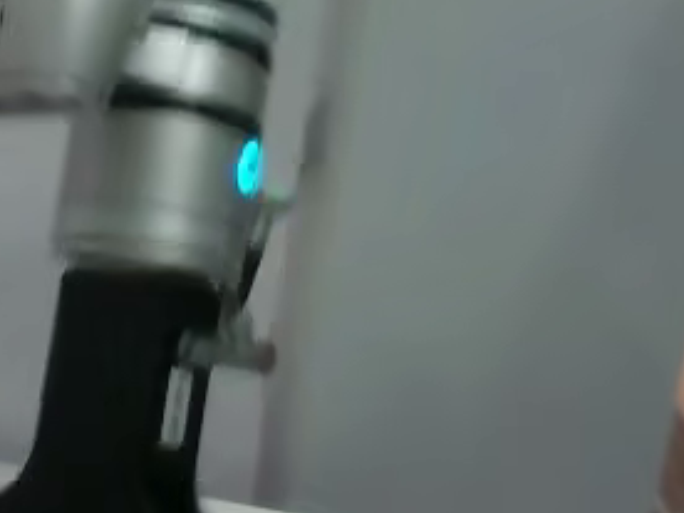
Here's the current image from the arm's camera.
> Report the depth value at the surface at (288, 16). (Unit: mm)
828 millimeters
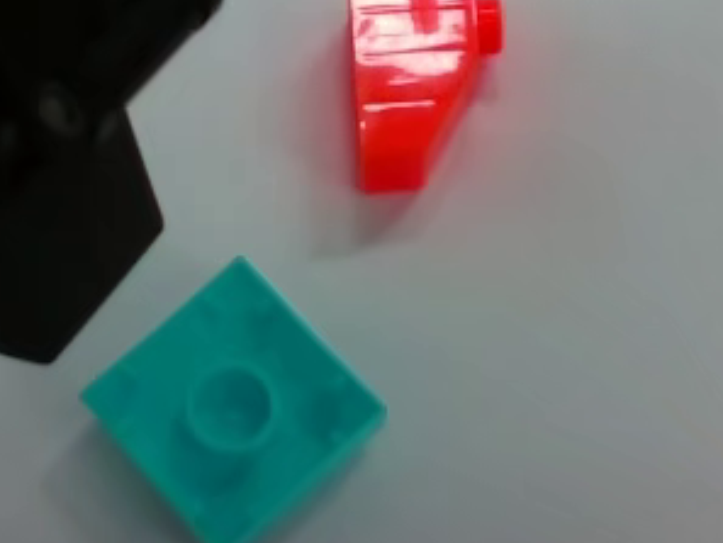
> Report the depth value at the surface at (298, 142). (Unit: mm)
236 millimeters
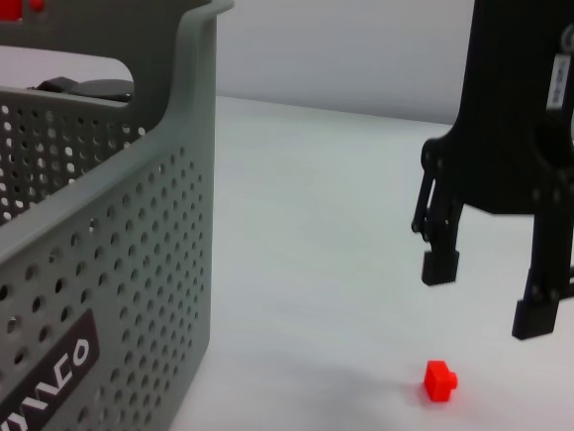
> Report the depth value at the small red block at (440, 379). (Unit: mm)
320 millimeters
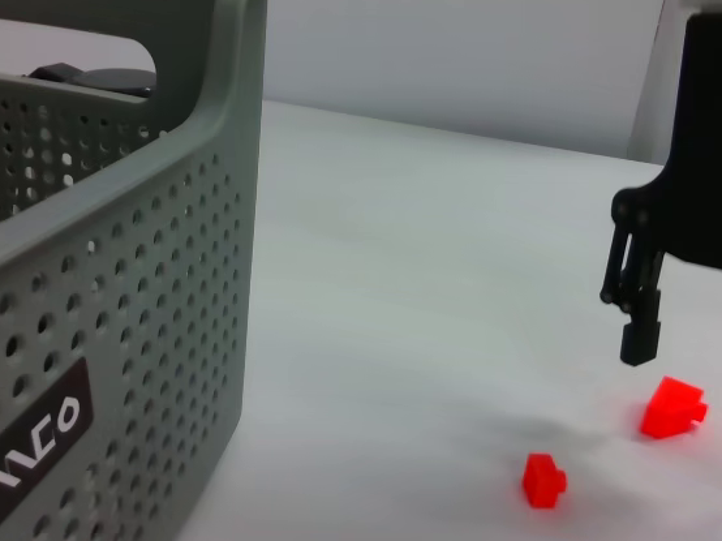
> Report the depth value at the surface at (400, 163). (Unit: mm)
691 millimeters
